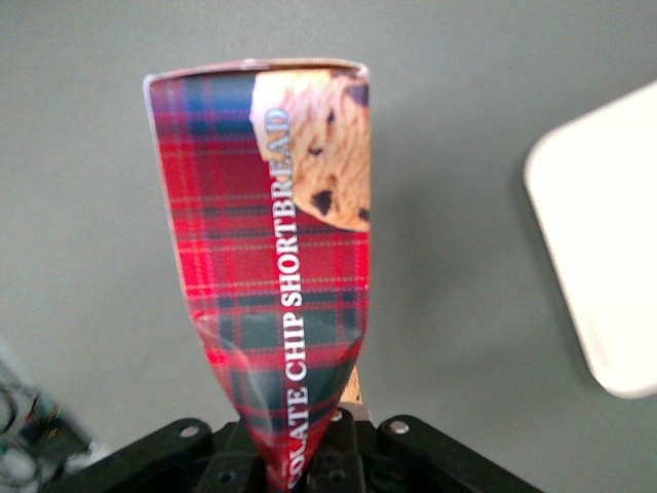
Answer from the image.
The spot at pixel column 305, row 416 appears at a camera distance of 86 millimetres.
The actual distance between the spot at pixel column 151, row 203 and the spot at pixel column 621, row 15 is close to 364 millimetres.
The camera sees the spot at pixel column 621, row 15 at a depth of 269 millimetres.
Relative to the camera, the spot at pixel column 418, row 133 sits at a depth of 297 millimetres.
